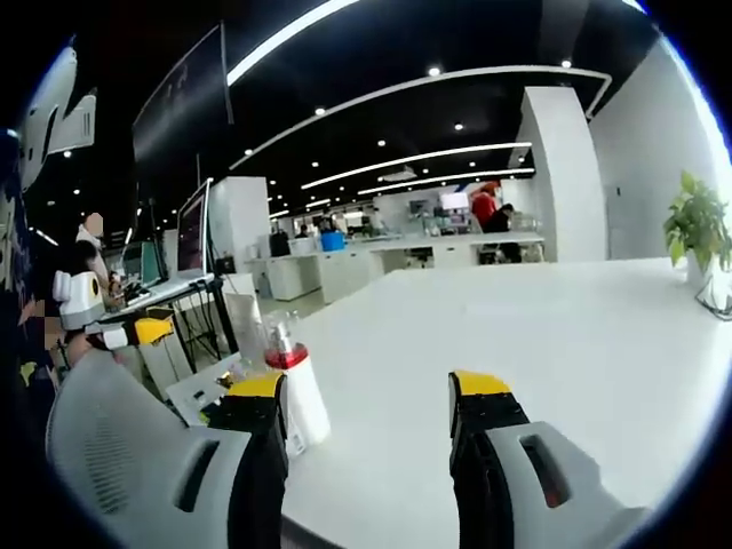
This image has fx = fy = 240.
* **farther from lens, the spot at column 523, row 259 or the spot at column 356, row 233:** the spot at column 356, row 233
* **sensor-to-spot at column 467, row 121 distance:** 3.16 meters
* **the spot at column 526, row 232 distance from viewpoint:** 2.76 meters
* **the spot at column 482, row 121 camera distance:** 3.10 meters
* **distance from the spot at column 523, row 259 to the spot at column 467, row 121:** 2.37 meters
* **estimated depth of the spot at column 408, row 104:** 2.79 meters
* **the spot at column 324, row 275 depth value:** 3.27 meters
